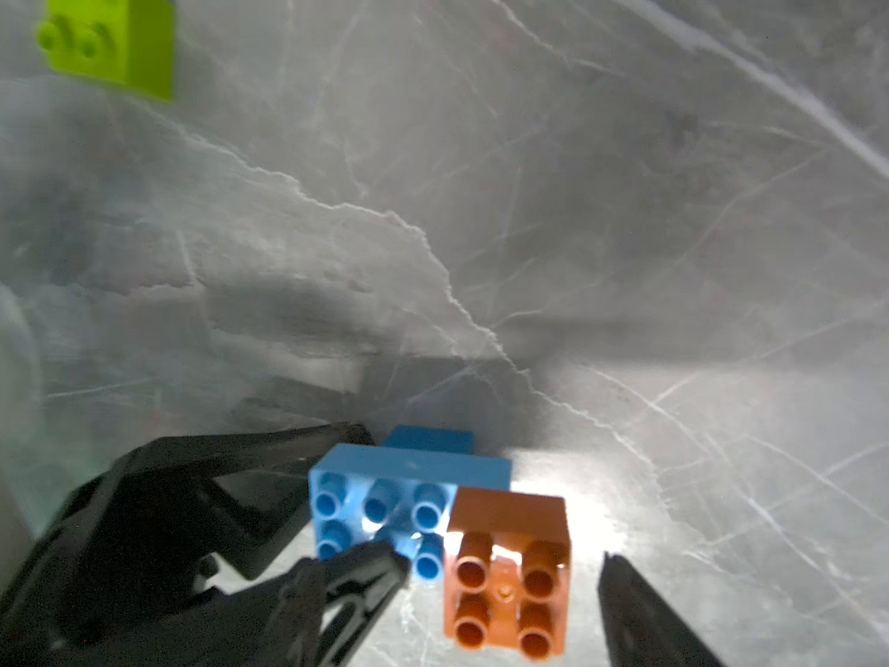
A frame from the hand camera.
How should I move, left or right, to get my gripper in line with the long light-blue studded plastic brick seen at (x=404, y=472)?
The long light-blue studded plastic brick seen at (x=404, y=472)? left.
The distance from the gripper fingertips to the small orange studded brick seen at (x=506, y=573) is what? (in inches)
Close to 0.6 in.
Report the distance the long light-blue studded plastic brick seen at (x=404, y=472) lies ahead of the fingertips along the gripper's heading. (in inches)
Something like 1.3 in.
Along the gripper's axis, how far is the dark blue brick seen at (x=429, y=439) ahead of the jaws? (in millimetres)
Approx. 62 mm.
